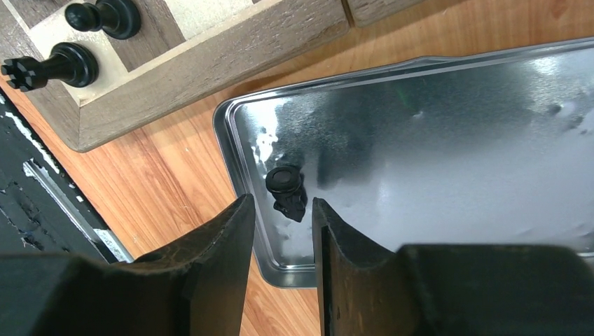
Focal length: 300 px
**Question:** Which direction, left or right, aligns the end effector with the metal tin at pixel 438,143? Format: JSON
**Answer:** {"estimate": "right"}

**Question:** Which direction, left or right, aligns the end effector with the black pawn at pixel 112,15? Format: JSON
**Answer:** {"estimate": "left"}

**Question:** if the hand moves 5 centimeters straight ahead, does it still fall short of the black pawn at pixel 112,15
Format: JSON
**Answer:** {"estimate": false}

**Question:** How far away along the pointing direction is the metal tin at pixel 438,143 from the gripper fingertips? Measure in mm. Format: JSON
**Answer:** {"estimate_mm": 17}

